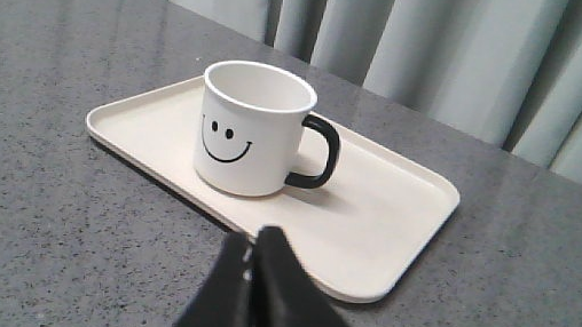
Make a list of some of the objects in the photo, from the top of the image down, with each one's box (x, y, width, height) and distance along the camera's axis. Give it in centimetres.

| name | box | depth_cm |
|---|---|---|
| white smiley face mug | [194, 61, 146, 136] | 41.8 |
| beige tray | [87, 77, 372, 226] | 45.0 |

